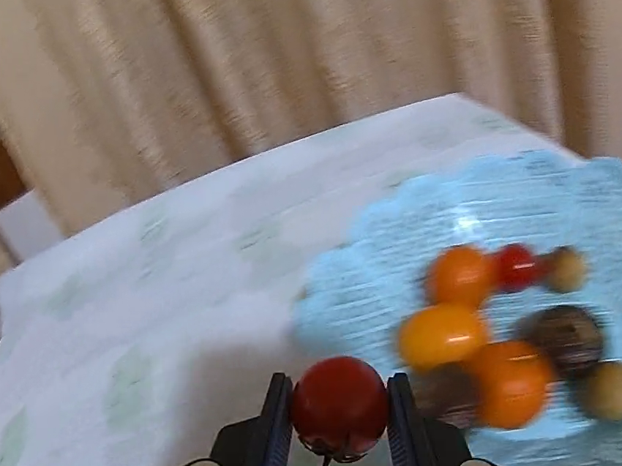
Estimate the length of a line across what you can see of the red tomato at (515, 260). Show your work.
Actual span ≈ 2.5 cm
Edge pixels: (508, 244), (527, 286)
Apparent span = √((527 - 508)² + (286 - 244)²) = 46 px
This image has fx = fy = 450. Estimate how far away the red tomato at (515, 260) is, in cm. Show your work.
Distance from the camera = focal length × actual span / apparent span = 450 × 2.5 / 46 = 24.5 cm
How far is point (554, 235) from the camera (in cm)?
24.7
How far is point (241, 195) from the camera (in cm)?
44.7
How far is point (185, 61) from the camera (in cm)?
63.0
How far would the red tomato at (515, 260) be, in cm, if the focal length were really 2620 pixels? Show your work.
Distance from the camera = focal length × actual span / apparent span = 2620 × 2.5 / 46 = 142.4 cm
